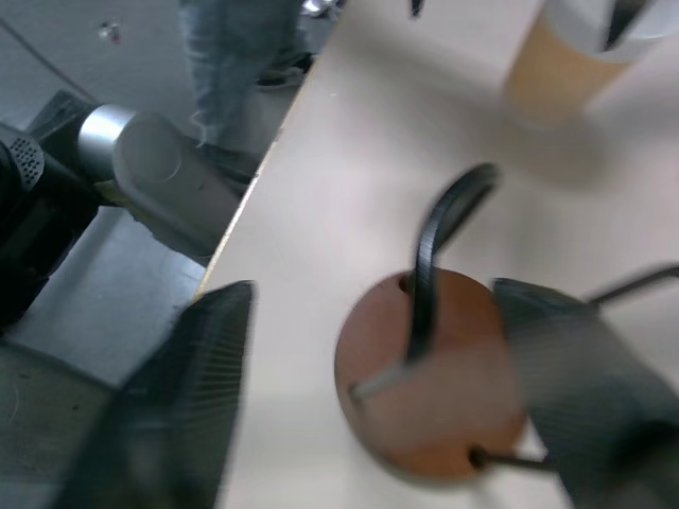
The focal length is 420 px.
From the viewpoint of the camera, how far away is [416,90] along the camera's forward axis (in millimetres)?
297

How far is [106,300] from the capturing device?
0.929 metres

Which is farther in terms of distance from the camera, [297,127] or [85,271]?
[85,271]

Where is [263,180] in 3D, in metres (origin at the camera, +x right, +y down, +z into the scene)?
(-0.043, -0.045, 0.258)

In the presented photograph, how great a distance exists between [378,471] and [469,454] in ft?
0.150

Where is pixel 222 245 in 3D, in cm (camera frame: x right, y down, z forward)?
(-6.4, -0.5, 24.0)

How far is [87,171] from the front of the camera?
34.7 centimetres

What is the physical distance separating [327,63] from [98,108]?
0.201 meters

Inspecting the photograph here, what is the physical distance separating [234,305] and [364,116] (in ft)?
0.752

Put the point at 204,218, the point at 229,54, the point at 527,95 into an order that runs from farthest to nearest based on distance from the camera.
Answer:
the point at 229,54, the point at 204,218, the point at 527,95

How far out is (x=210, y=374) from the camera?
6.8 cm

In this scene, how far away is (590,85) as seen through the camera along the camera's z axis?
0.831 feet

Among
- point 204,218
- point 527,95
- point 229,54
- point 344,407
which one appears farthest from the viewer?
point 229,54

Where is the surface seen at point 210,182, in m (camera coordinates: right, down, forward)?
(-0.118, -0.068, 0.401)

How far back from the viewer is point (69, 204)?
1.114 feet

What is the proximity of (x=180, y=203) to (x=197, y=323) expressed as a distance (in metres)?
0.329

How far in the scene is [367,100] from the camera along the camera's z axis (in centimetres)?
29.1

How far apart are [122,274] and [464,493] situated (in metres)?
0.937

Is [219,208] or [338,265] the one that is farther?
[219,208]

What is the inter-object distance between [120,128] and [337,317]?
248 mm

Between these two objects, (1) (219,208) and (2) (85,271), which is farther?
(2) (85,271)

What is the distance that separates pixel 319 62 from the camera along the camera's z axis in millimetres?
304

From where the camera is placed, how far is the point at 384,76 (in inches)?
11.85
